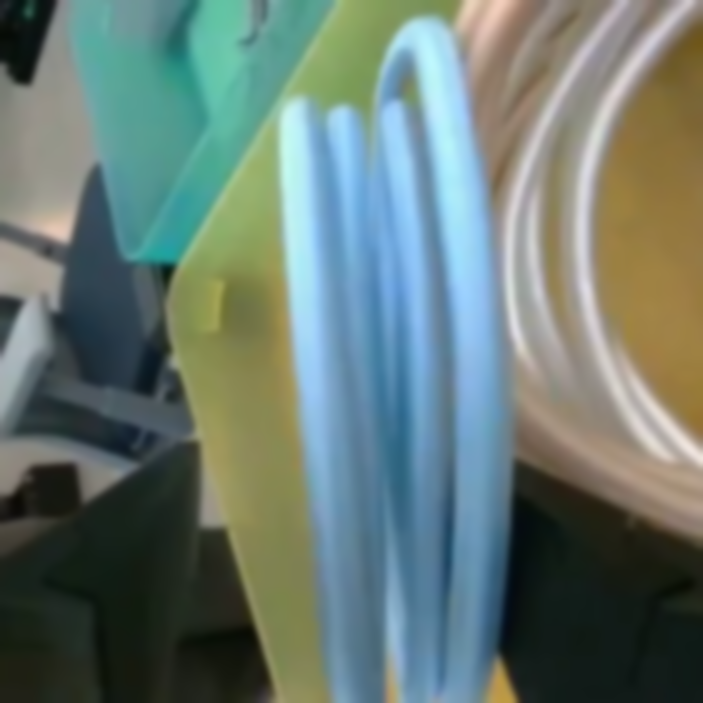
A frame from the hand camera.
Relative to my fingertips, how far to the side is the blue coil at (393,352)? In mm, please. right: 7
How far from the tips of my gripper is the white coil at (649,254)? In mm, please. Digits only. 111
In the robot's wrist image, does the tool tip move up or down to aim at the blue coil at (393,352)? up
